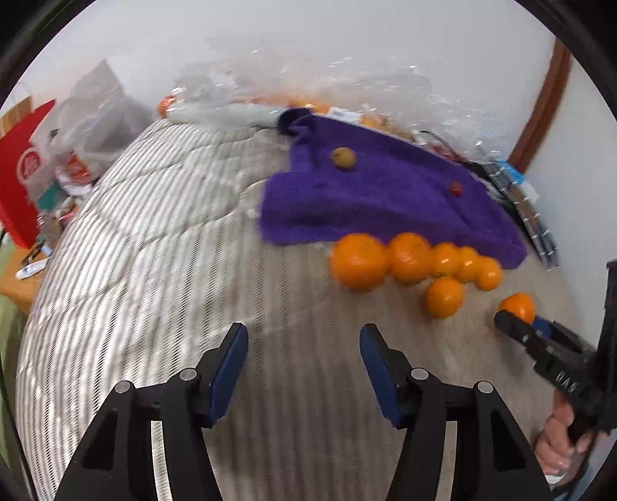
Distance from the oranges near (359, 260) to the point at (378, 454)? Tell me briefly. Around 0.120 meters, point to point.
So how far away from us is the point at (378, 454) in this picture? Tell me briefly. The point at (378, 454) sits about 0.097 meters away.
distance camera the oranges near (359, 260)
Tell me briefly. About 0.147 meters.
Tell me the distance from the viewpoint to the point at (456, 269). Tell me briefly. 0.183 meters, roughly.
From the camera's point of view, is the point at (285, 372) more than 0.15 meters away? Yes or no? no
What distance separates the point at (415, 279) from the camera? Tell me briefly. That's 0.165 meters.
